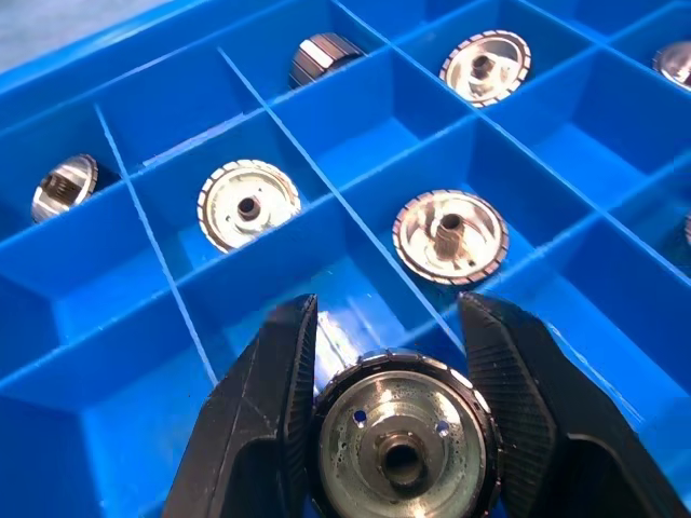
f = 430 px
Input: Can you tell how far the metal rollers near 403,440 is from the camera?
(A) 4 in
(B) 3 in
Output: B
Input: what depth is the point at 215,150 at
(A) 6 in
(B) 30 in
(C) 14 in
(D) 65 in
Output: A
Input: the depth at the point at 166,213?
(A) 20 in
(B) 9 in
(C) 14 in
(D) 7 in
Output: D
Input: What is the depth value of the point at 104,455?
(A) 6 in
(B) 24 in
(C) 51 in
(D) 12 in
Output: A
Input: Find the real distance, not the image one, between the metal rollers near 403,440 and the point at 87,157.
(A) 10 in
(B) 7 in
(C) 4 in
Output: B
